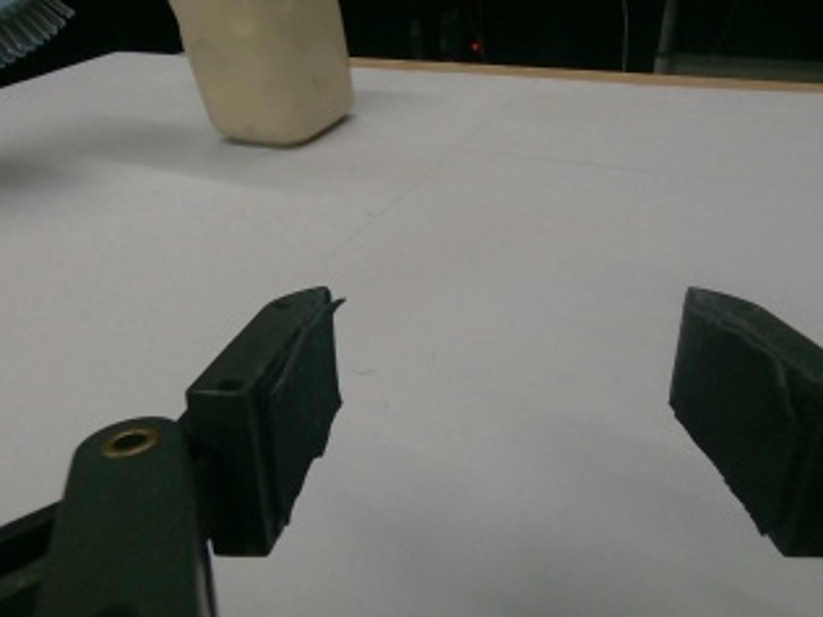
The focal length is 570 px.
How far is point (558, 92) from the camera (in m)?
0.419
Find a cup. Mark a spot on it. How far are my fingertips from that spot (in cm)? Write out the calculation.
Where the fingertips would meet: at (504, 345), depth ≈ 11.2 cm
Cup: at (264, 66), depth ≈ 33.0 cm
Ahead = object depth - fingertip depth = 33.0 - 11.2 = 21.8 cm
Right of the fingertips ≈ -12.3 cm
Down from the fingertips ≈ -15.0 cm
Straight-line distance = √(ahead² + right² + down²) = √(21.8² + (-12.3)² + (-15.0)²) = 29.2 cm
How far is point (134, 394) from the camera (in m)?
0.195
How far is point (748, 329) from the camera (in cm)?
8.4
